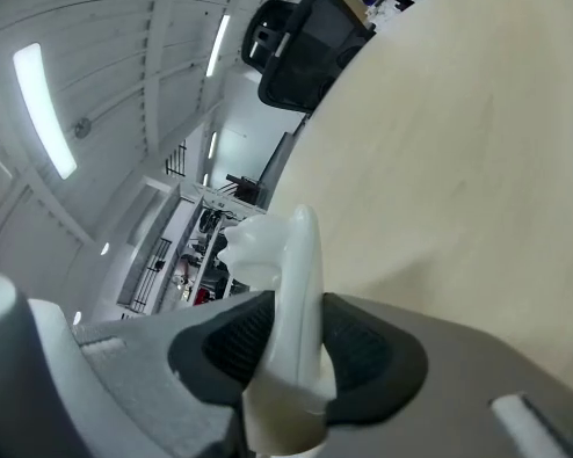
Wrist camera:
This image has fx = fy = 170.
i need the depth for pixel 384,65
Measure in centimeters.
23 cm
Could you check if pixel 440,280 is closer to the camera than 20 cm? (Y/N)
Y
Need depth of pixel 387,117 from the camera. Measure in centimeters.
20 cm
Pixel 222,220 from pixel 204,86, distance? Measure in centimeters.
329 cm
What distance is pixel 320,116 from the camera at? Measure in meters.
0.54 m
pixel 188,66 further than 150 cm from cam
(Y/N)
Y
